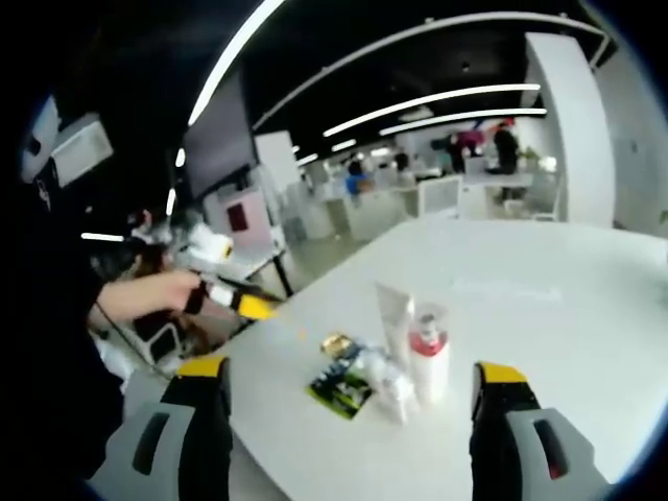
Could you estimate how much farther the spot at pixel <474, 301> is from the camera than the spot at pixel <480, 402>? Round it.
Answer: about 38 cm
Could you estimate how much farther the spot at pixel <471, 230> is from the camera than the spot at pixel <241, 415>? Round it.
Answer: about 53 cm
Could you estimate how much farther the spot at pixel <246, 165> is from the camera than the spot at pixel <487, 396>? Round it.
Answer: about 49 cm
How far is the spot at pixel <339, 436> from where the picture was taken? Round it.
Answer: about 25 cm
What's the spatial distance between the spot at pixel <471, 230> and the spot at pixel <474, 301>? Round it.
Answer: about 51 cm
